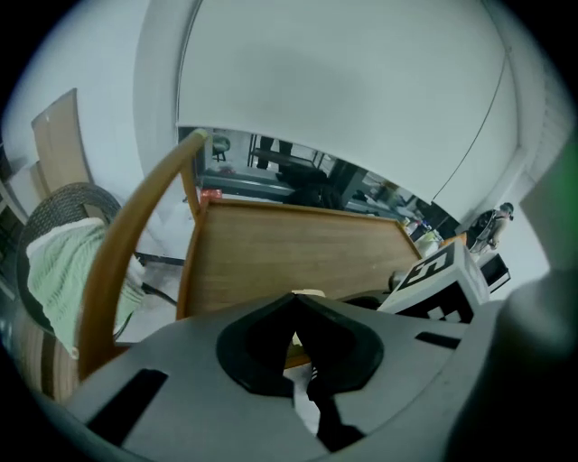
Seen from the camera, the spot at pixel column 284, row 106 lies at a depth of 39 cm.
Seen from the camera, the spot at pixel column 351, row 133 lies at a depth of 48 cm.
The camera's distance to the spot at pixel column 182, row 312 comes out to 13 cm.
In this image, the depth of the spot at pixel column 350, row 224 is roughly 36 cm.
Of the spot at pixel column 172, row 166 and the spot at pixel column 303, row 280, the camera is farther from the spot at pixel column 303, row 280.
Between the spot at pixel column 303, row 280 and the spot at pixel column 361, row 124, the distance is 63 cm.
